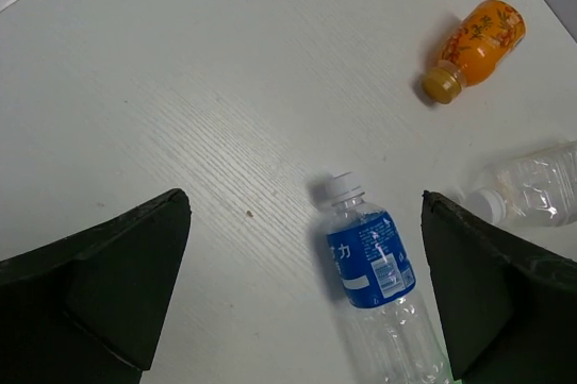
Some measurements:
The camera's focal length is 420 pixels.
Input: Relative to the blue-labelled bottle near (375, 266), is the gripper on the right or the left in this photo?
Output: left
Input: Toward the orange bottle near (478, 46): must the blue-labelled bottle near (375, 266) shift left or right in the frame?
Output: right
